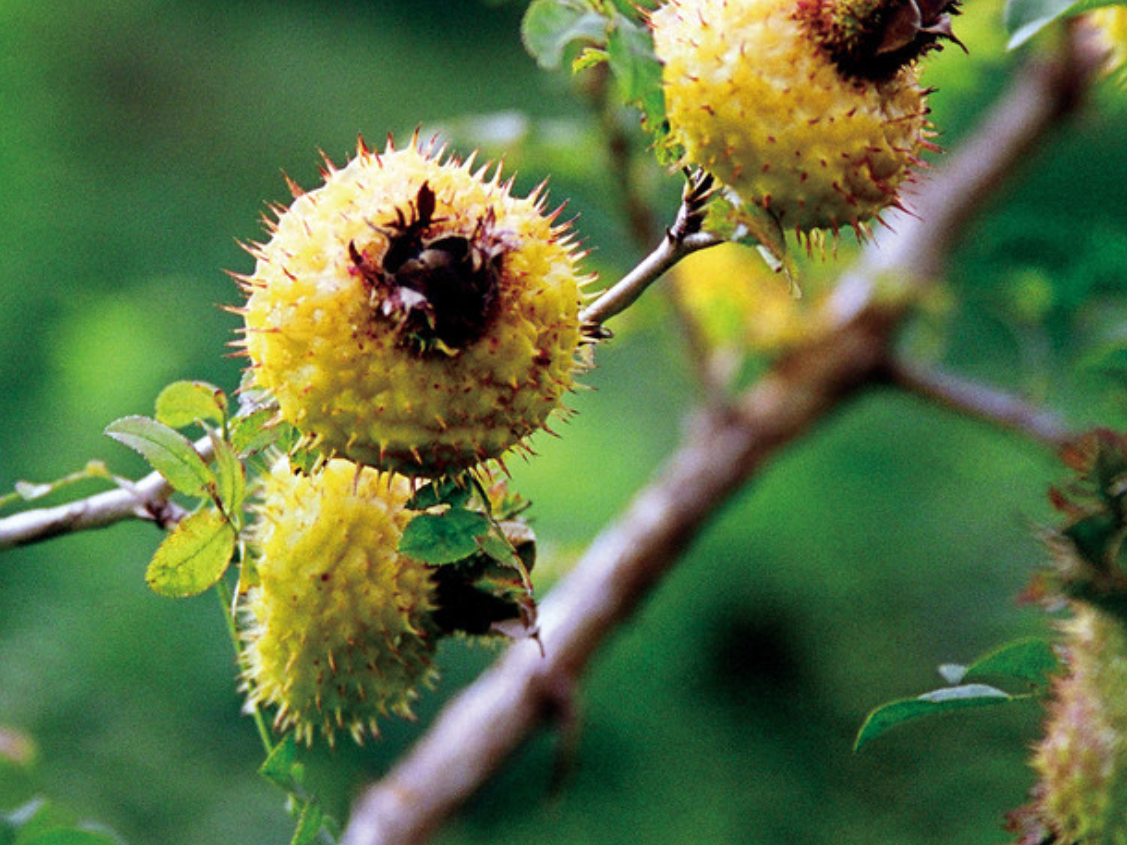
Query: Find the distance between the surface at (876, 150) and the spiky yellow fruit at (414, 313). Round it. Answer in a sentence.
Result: The 3D distance between the surface at (876, 150) and the spiky yellow fruit at (414, 313) comes to 0.05 m.
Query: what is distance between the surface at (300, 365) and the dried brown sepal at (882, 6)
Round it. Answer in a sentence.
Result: The real-world distance between the surface at (300, 365) and the dried brown sepal at (882, 6) is approximately 0.07 m.
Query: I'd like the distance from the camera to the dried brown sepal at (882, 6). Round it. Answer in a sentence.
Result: The photo places the dried brown sepal at (882, 6) at a depth of 0.17 m.
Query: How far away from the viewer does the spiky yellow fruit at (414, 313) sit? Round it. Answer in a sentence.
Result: The depth of the spiky yellow fruit at (414, 313) is 0.17 m.
